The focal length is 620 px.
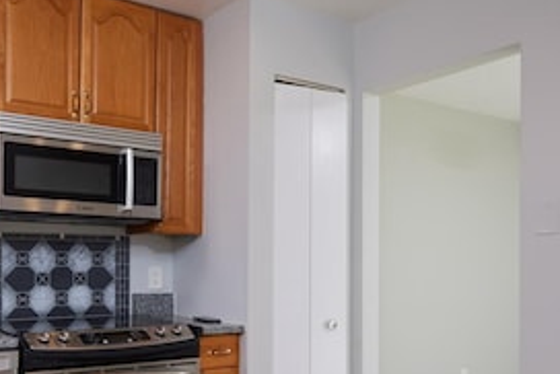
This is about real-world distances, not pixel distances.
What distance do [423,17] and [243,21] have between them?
2.70 feet

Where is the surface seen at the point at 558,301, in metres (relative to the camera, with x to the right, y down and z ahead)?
(1.02, 0.44, 2.46)

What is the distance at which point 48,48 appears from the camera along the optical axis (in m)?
2.62

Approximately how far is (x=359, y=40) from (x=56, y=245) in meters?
1.85

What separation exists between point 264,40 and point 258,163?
1.86 ft

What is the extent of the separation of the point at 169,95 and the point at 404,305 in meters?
2.53

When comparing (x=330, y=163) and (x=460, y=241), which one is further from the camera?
(x=460, y=241)

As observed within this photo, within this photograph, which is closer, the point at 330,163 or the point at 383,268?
the point at 330,163

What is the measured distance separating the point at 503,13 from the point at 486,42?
0.12 m

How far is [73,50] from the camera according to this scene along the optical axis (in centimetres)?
269

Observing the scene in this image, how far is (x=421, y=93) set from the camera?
479cm

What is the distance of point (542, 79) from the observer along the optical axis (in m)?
2.63

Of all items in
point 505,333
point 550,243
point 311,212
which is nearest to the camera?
point 550,243

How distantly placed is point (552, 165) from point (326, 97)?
110 centimetres

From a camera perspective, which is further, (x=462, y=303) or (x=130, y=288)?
(x=462, y=303)

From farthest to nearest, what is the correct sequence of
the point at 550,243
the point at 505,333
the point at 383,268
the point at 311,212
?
the point at 505,333 > the point at 383,268 > the point at 311,212 > the point at 550,243

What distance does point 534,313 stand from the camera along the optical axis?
252 centimetres

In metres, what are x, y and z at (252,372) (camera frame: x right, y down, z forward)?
(-0.13, 0.85, 2.73)

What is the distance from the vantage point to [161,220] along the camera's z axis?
2.91 metres

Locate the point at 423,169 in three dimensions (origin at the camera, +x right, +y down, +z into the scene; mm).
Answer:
(1035, -100, 4906)

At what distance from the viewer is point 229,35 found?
3.03 metres

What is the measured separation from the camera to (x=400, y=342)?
4546 mm

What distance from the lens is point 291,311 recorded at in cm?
292
